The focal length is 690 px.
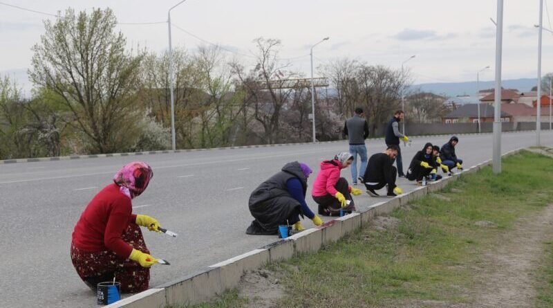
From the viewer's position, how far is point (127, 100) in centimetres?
4056

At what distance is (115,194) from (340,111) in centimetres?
6771

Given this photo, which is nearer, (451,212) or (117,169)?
(451,212)

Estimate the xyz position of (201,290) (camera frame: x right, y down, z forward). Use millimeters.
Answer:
(-613, 1114, 5676)

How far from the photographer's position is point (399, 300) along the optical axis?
6.34 meters

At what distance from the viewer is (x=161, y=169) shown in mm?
21297

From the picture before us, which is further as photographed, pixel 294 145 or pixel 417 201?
pixel 294 145

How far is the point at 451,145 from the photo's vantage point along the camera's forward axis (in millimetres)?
18984

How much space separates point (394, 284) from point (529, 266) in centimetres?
247

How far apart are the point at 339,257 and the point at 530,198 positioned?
9.50 meters

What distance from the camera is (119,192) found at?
549cm

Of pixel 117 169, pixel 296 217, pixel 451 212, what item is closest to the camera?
pixel 296 217

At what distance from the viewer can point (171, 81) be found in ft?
133

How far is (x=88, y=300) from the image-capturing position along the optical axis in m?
5.72

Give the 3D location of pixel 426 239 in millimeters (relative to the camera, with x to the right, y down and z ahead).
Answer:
(2076, 1189, 9625)

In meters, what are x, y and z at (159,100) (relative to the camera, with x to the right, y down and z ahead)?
(-9.38, -4.31, 55.53)

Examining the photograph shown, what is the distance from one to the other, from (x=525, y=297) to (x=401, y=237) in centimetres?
290

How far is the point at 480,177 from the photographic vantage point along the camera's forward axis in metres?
18.3

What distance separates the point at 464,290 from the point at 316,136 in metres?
59.6

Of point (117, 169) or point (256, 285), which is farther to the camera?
point (117, 169)

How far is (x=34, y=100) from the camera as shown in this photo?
42.9 metres

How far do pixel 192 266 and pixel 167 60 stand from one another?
49.4m

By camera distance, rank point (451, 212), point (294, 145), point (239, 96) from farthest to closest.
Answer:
point (239, 96)
point (294, 145)
point (451, 212)
